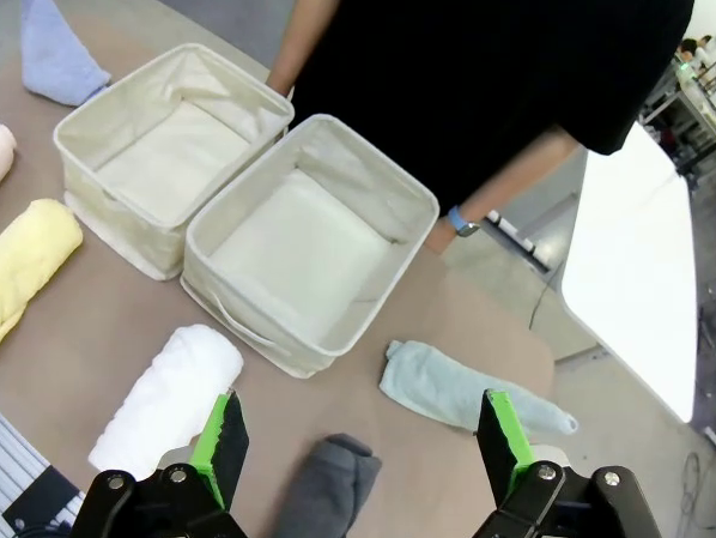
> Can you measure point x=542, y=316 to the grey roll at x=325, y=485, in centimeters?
Around 182.8 centimeters
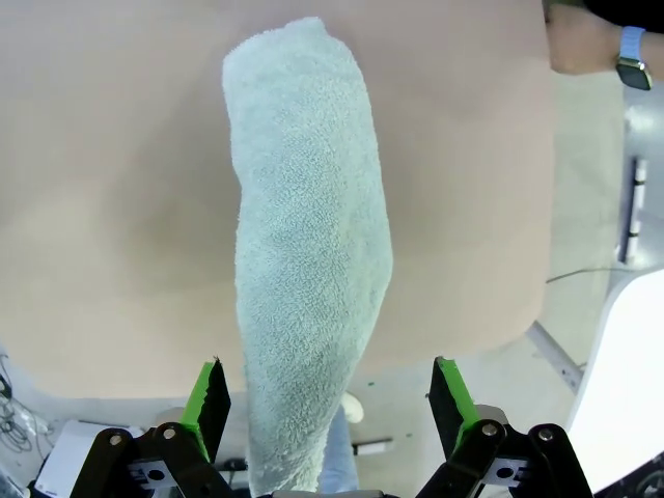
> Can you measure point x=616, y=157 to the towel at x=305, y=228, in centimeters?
Around 162.0 centimeters
